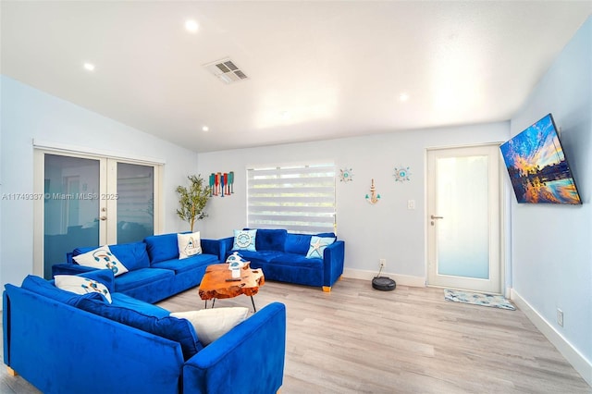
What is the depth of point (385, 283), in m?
3.79
